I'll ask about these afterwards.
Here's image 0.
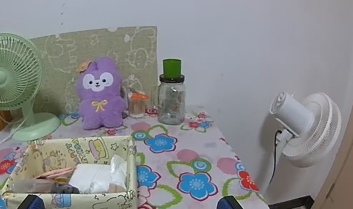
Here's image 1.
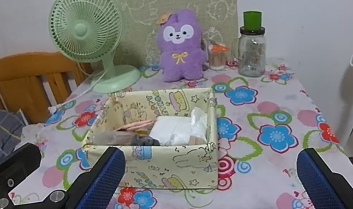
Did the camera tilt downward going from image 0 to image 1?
Yes.
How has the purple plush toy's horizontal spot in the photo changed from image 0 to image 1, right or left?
Right.
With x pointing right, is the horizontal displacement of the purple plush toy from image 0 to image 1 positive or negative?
Positive.
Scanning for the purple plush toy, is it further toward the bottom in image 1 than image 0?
No.
